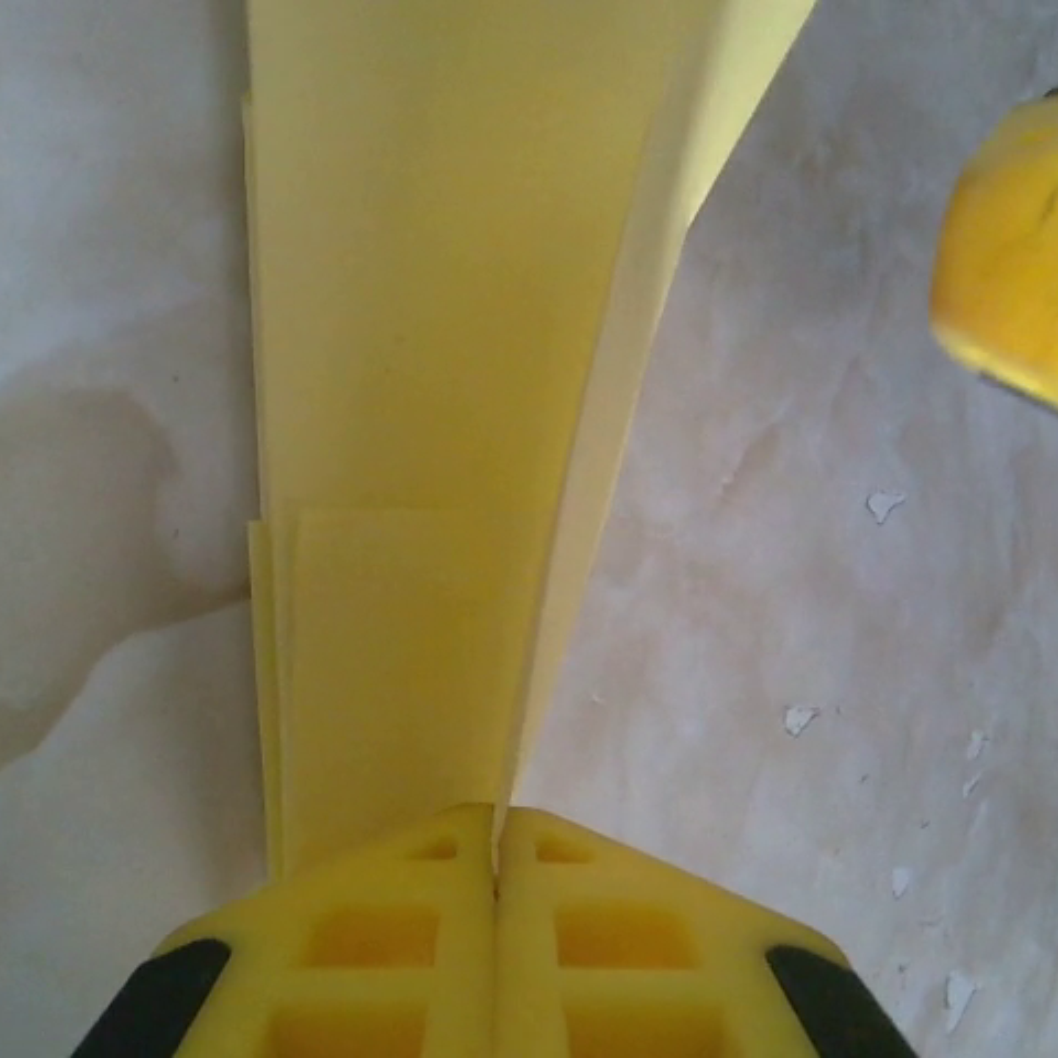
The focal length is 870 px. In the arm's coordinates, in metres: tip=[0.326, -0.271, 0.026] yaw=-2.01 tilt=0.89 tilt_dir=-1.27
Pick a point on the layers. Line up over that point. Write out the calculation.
Layers: at (417, 397)
Going straight down, the gripper lands at: (435, 834)
Offset right in the picture ≈ -0.011 m
Offset up in the picture ≈ 0.049 m
Picture right, in the arm's axes = (cos(yaw), sin(yaw)) = (cos(-2.01), sin(-2.01)) = (-0.425, -0.905)
Picture up, in the arm's axes = (-sin(yaw), cos(yaw)) = (0.905, -0.425)
Move = offset right × picture right + offset up × picture up = -0.011 × (-0.425, -0.905) + 0.049 × (0.905, -0.425) = (0.049, -0.011) m
New position = tip + move = (0.326, -0.271) + (0.049, -0.011) = (0.375, -0.282) m
Distance to move = √(0.049² + (-0.011)²) = 0.050 m
Lined up to begin with (within 0.02 m)? 0.050 ≥ 0.02, so no
